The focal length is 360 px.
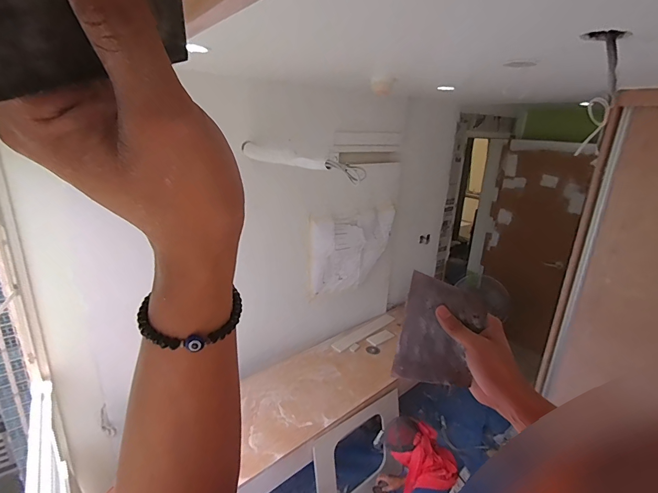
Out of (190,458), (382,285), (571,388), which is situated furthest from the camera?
(382,285)

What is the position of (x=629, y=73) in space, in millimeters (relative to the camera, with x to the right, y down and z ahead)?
(1227, -709, 1465)

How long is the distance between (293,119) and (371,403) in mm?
1701

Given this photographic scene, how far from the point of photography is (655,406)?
67.01 inches

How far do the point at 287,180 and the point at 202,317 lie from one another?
214.6cm

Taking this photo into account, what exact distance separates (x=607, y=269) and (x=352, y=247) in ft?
4.541

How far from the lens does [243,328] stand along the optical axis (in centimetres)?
221.4

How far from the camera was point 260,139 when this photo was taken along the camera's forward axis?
2.012m

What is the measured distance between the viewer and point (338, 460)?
224.8 centimetres

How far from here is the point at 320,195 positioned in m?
2.382

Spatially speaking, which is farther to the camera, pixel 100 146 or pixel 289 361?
pixel 289 361

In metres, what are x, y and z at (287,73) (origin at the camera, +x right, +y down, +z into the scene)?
(-0.217, -0.916, 1.898)

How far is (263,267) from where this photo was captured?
2.323 m

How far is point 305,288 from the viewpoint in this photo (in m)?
2.423

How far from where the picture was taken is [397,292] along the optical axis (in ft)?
9.084

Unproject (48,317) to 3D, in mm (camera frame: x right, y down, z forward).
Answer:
(-1264, 322, 1617)

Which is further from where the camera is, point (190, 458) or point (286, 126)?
point (286, 126)

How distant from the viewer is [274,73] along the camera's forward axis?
1875 mm

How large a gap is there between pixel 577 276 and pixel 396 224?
119.7cm

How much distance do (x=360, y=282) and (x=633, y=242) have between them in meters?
1.491

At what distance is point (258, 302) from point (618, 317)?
194.3 centimetres

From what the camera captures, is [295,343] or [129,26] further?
[295,343]

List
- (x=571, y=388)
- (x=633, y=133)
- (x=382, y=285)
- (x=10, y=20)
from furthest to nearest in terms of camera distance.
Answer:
(x=382, y=285) > (x=571, y=388) > (x=633, y=133) > (x=10, y=20)
